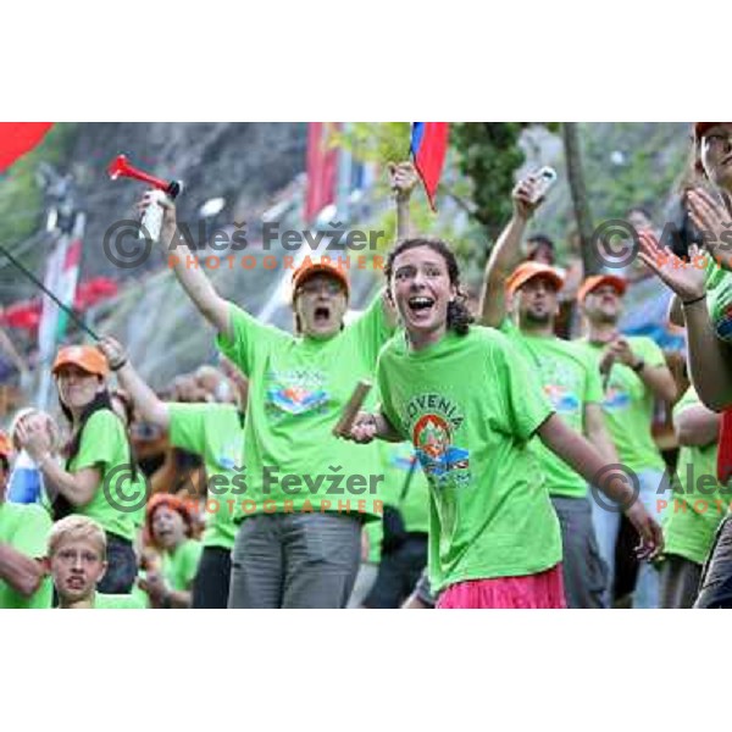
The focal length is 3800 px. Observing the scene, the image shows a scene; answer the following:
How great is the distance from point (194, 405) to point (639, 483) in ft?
6.60

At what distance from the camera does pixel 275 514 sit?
1361 cm

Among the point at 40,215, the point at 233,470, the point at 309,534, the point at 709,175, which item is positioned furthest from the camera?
the point at 40,215

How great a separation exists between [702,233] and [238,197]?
24.1 m

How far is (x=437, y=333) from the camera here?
11.5 metres

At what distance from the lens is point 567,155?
2529cm

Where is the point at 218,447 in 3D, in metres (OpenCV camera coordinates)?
(-0.65, 0.36, 16.79)

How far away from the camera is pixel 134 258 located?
3224 cm

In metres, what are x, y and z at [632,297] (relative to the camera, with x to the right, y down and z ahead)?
(1.78, -0.46, 25.34)

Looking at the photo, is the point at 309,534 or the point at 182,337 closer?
the point at 309,534

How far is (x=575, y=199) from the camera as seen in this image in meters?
25.3

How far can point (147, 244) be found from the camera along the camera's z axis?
1124 inches

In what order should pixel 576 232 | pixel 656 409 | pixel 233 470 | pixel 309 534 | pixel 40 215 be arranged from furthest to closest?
pixel 40 215 > pixel 576 232 > pixel 656 409 > pixel 233 470 > pixel 309 534

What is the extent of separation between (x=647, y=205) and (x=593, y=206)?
538 millimetres

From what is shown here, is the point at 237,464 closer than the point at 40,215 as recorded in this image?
Yes

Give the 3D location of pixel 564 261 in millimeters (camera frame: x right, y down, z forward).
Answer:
(1379, -726, 26464)

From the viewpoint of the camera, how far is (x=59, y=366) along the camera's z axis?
15828 mm

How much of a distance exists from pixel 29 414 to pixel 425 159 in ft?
6.38

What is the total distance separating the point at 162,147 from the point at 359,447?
1867 centimetres

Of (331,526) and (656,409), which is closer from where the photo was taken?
(331,526)

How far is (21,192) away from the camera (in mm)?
33230

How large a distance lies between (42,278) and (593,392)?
13.6 meters

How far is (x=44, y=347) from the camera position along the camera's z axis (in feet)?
95.1
